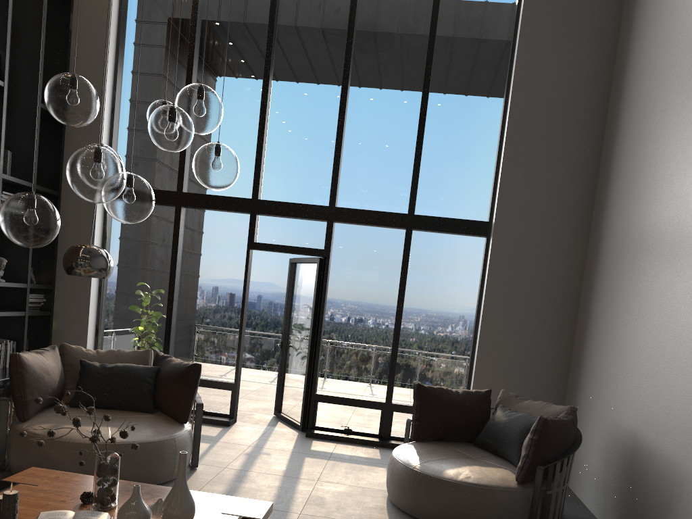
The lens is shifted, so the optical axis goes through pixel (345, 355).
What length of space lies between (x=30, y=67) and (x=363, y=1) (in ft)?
11.4

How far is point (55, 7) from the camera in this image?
6323 millimetres

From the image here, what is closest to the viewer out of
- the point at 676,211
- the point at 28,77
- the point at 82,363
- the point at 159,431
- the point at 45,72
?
the point at 676,211

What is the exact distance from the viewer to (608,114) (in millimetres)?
5834

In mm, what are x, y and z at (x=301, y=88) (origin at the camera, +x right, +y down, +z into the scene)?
(-481, -2906, 6423)

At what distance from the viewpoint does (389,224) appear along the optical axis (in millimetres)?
6341

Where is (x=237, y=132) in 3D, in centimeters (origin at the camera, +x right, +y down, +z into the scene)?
(-120, -247, 654)

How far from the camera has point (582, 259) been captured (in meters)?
6.00

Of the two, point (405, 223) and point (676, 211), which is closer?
point (676, 211)

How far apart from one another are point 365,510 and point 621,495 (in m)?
1.89

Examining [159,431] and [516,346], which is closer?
[159,431]

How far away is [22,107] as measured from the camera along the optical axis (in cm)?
599

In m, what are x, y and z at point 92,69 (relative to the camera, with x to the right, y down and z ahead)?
(-2.74, -3.09, 6.38)

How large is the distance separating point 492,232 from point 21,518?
16.3ft

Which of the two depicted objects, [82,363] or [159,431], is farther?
[82,363]

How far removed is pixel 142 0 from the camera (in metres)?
6.53

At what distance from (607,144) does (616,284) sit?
5.40 ft

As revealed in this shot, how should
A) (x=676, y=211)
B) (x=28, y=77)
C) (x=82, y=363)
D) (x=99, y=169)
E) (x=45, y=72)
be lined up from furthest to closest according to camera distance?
(x=45, y=72), (x=28, y=77), (x=82, y=363), (x=676, y=211), (x=99, y=169)

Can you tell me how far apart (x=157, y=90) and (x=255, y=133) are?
3.99 feet

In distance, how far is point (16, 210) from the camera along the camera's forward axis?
97.2 inches

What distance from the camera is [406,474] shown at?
4.38 metres

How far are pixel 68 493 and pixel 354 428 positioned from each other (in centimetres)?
385

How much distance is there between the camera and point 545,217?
601 centimetres
